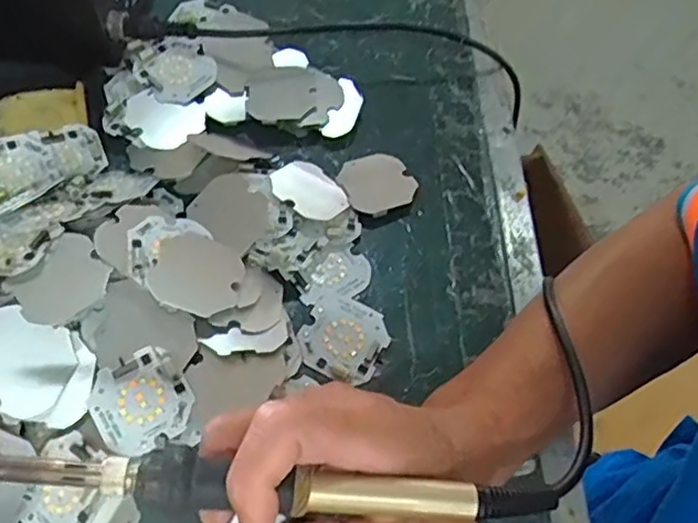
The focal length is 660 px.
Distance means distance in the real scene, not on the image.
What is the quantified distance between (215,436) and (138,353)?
0.119m

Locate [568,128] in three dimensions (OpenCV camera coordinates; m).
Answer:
(0.448, -0.272, 1.359)

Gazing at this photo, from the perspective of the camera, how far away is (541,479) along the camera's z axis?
342 millimetres

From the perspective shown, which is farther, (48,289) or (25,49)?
(25,49)

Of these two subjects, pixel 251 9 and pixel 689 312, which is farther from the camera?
pixel 251 9

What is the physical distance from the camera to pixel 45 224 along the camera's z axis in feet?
1.119

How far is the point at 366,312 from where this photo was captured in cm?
37.8

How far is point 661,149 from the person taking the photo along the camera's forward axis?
144.1 cm

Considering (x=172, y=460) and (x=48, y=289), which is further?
(x=48, y=289)

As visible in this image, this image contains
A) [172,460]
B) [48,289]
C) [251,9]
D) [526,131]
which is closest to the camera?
[172,460]

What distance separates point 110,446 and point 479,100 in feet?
1.062

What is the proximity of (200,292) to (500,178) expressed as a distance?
20.9 centimetres

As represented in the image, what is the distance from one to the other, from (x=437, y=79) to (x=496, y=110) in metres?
0.049

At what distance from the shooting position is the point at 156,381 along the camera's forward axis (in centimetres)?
33.3

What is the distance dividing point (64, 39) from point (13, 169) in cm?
10.5

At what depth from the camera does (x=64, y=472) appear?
0.705 ft

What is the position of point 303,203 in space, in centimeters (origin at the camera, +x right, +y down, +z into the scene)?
(-2.7, -3.5, 39.5)

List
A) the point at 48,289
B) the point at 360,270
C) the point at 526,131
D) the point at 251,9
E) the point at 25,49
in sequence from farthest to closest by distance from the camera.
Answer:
the point at 526,131
the point at 251,9
the point at 25,49
the point at 360,270
the point at 48,289

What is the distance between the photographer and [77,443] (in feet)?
1.022

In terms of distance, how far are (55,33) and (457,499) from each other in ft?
1.238

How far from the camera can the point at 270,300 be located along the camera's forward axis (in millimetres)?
364

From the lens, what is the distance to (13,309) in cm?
32.1

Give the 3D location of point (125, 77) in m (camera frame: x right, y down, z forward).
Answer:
(-0.152, -0.125, 0.446)
